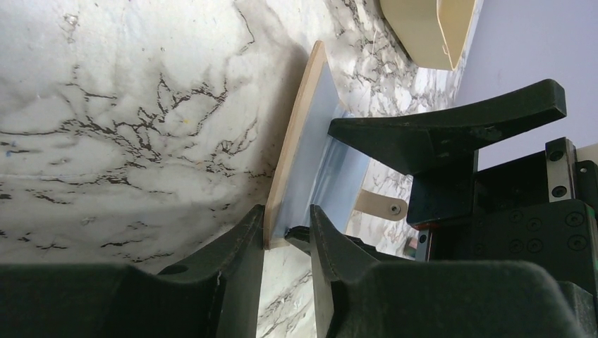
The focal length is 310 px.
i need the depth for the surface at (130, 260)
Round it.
about 11 centimeters

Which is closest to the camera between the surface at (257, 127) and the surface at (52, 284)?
the surface at (52, 284)

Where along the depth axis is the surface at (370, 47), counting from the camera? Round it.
about 24 centimeters

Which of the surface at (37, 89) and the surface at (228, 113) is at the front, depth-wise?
the surface at (37, 89)

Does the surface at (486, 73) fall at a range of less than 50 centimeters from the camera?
no

